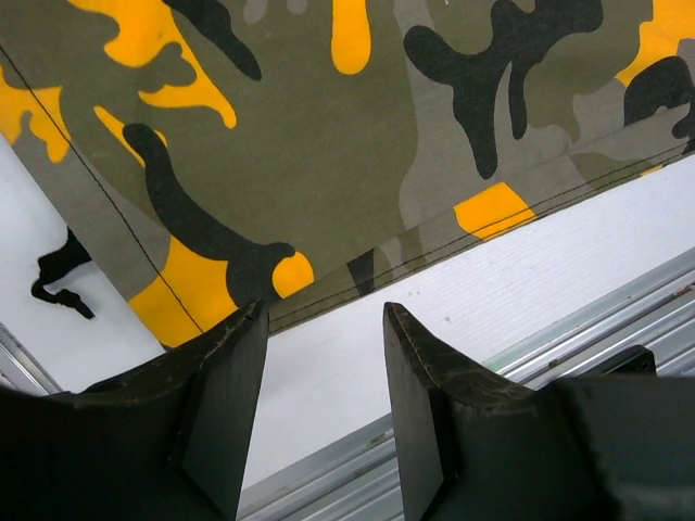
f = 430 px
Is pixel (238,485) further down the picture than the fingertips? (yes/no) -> Yes
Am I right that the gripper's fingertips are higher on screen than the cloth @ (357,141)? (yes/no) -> No
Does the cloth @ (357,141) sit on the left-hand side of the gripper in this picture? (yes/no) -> No
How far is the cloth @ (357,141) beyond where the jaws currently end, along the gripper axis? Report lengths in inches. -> 4.1 inches
